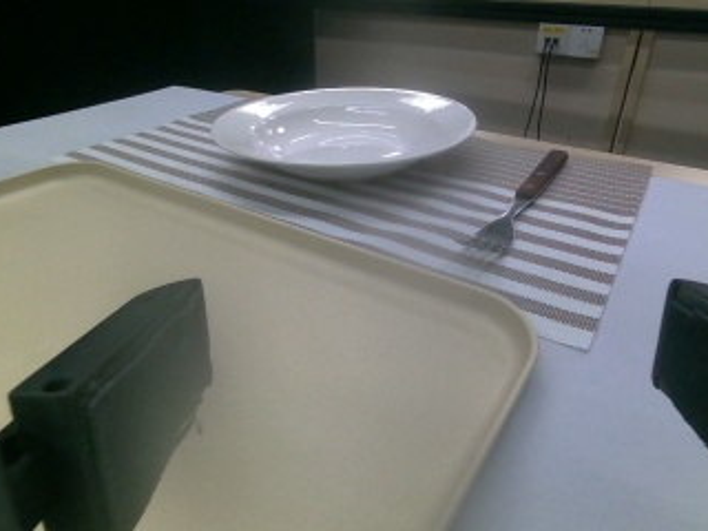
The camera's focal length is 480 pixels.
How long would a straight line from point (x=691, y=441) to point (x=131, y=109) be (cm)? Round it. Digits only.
60

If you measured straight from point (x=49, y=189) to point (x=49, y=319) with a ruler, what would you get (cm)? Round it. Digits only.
17

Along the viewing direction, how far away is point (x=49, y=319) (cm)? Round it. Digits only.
24

